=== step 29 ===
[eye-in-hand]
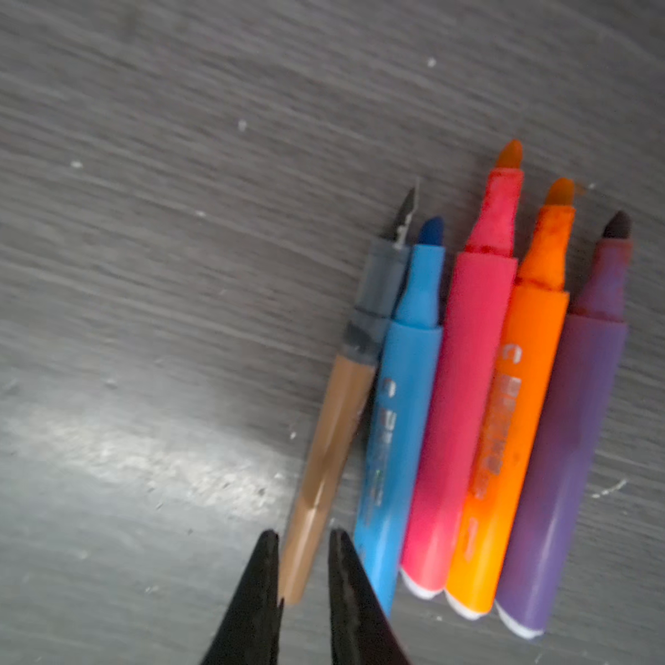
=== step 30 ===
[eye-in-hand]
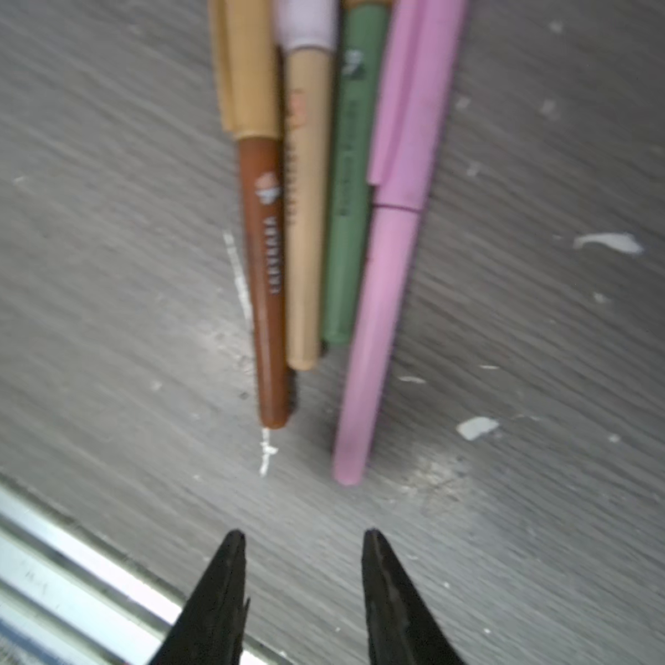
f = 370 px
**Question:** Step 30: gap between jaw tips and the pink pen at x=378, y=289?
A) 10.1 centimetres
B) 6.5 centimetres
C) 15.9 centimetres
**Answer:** B

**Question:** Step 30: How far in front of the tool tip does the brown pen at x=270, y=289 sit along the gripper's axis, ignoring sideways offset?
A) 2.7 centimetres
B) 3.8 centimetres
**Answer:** B

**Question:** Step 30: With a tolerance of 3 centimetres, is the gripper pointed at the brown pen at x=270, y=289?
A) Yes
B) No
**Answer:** B

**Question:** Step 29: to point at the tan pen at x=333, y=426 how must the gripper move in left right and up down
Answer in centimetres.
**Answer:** 0.5 centimetres to the right, 1.9 centimetres up.

